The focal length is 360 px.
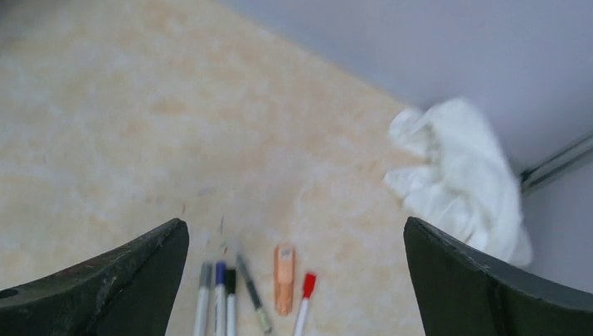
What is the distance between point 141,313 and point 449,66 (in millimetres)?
615

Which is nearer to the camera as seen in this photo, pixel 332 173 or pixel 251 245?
pixel 251 245

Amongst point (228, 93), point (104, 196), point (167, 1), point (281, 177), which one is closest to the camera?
point (104, 196)

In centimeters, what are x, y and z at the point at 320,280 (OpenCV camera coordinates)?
(3.2, 14.9, 47.1)

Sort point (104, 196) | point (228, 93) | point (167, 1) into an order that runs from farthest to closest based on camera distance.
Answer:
point (167, 1), point (228, 93), point (104, 196)

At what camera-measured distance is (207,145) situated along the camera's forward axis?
532mm

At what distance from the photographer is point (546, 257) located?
0.53 m

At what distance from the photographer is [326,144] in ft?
1.89

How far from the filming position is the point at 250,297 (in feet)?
1.45

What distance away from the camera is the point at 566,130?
0.58 metres

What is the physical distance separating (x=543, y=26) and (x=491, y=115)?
0.574 ft

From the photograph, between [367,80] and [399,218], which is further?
[367,80]

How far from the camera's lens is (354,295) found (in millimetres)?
471

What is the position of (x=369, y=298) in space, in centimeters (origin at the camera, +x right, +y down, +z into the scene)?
(9.8, 17.4, 47.4)

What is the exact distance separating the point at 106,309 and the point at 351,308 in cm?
42.2

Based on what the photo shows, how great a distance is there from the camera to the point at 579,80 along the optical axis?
51.7 cm

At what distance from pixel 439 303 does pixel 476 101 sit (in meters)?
0.60

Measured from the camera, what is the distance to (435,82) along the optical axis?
629 mm

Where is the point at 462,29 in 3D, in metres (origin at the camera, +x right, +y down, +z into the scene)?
(0.253, -0.211, 0.541)

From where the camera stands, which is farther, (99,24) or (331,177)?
(99,24)

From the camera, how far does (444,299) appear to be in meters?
0.11

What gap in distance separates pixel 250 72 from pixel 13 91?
0.34m

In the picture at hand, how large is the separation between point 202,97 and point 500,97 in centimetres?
49.3
